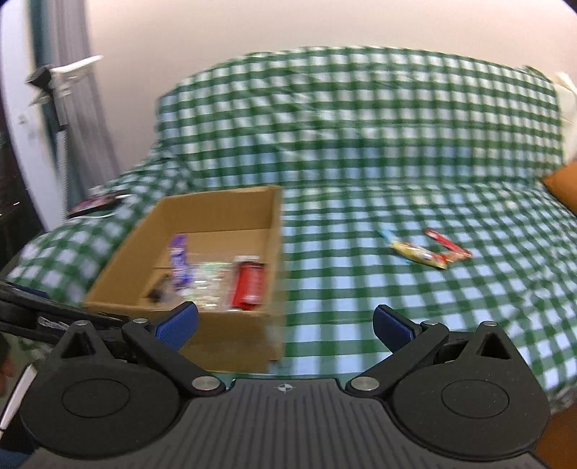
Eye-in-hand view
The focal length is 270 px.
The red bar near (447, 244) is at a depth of 51.6 cm.
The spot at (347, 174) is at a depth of 74.2 cm.
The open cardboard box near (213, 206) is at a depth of 58.3 cm.
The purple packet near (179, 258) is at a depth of 47.2 cm.
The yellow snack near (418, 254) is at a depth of 48.7 cm.
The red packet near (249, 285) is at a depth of 42.5 cm.
